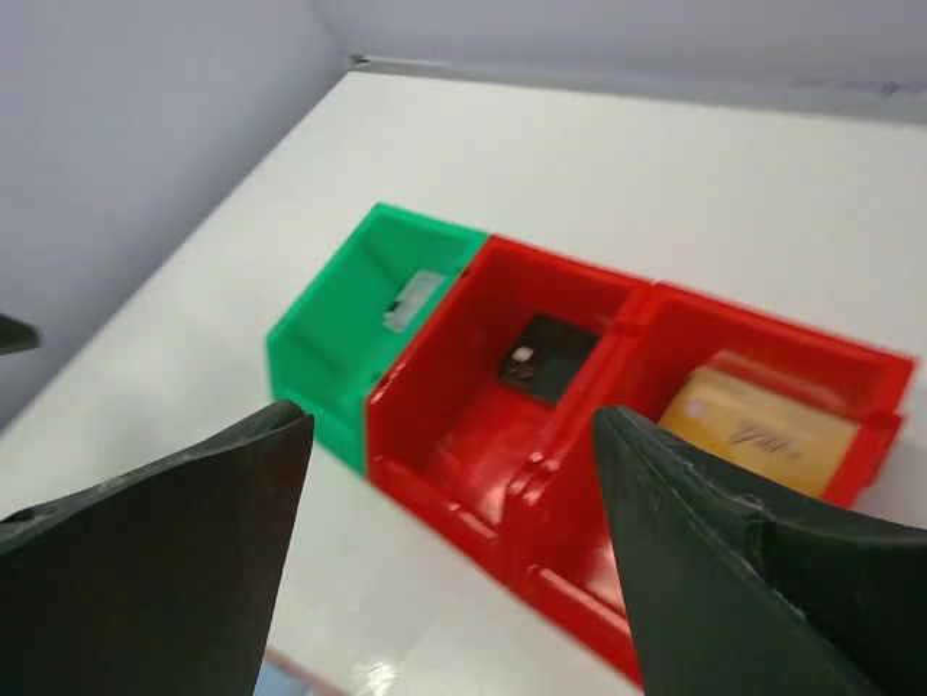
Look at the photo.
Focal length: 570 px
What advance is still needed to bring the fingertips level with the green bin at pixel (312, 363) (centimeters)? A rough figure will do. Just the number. 20
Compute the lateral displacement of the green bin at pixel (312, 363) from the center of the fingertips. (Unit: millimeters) left: 116
